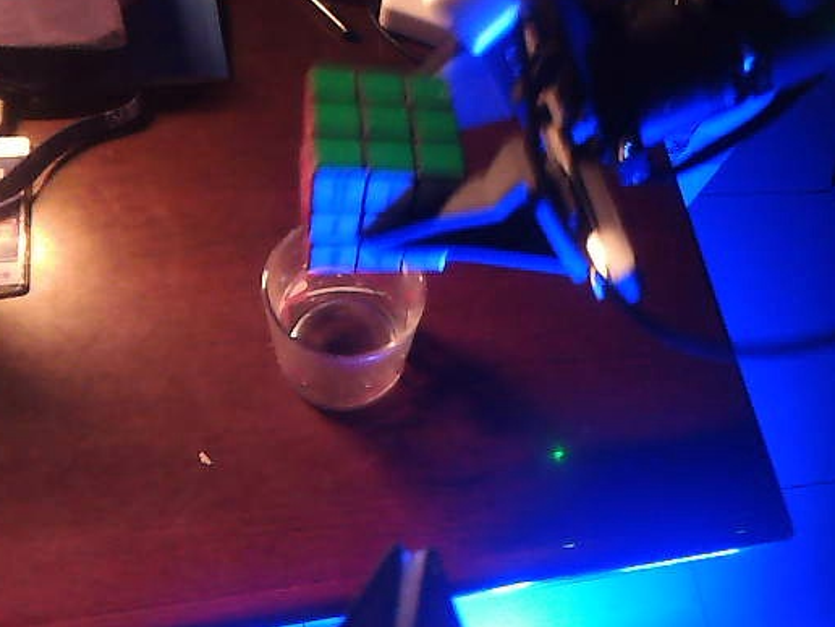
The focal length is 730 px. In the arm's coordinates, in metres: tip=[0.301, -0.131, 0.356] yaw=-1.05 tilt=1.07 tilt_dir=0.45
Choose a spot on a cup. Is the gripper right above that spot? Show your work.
Cup: pixel (342, 328)
Going straight down, the gripper lands: below the image
Error right in the image ≈ -0.035 m
Error up in the image ≈ 0.184 m
Image right, in the arm's axes = (cos(yaw), sin(yaw)) = (cos(-1.05), sin(-1.05)) = (0.498, -0.867)
Image up, in the arm's axes = (-sin(yaw), cos(yaw)) = (0.867, 0.498)
Move = error right × image right + error up × image up = -0.035 × (0.498, -0.867) + 0.184 × (0.867, 0.498) = (0.142, 0.122) m
Target = tip + move = (0.301, -0.131) + (0.142, 0.122) = (0.443, -0.009) m
Length of the move = √(0.142² + 0.122²) = 0.187 m
Lined up (within 0.02 m)? 0.187 ≥ 0.02, so no
